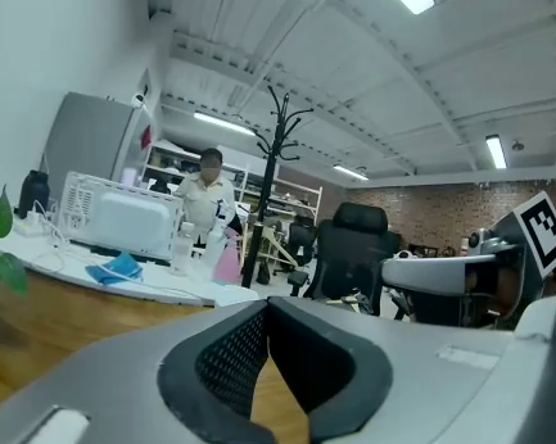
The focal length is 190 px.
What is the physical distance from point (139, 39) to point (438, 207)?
5.336 meters

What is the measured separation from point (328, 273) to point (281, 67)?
7.570 ft

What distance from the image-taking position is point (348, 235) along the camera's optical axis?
1.223 meters

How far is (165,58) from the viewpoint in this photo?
1.511m

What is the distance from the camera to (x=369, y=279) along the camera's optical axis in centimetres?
111.4

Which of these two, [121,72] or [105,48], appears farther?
[121,72]

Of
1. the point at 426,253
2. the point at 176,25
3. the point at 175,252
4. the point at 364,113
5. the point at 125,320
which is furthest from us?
the point at 426,253

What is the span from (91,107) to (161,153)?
8.882ft

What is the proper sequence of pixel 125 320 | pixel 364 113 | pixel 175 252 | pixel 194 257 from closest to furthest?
pixel 125 320 → pixel 175 252 → pixel 194 257 → pixel 364 113

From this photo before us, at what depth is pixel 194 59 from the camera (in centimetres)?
175.4

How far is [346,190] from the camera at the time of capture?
178.95 inches

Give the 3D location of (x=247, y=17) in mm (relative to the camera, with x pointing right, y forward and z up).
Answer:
(-250, 1230, 1945)

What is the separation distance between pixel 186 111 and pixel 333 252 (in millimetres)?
3538

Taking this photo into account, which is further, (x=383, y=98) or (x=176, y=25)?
(x=383, y=98)

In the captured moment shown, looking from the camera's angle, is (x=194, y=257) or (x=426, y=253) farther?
(x=426, y=253)

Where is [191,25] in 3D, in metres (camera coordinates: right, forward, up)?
(-0.883, 1.305, 2.083)

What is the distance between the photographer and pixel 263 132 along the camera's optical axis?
3650 millimetres

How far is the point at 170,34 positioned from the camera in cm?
131.6

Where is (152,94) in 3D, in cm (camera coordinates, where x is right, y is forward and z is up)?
(-142.7, 163.9, 143.3)

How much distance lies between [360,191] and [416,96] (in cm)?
268.9

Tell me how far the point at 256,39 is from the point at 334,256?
2.243 metres

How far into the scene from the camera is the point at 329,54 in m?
1.584

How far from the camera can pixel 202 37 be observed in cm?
150.0
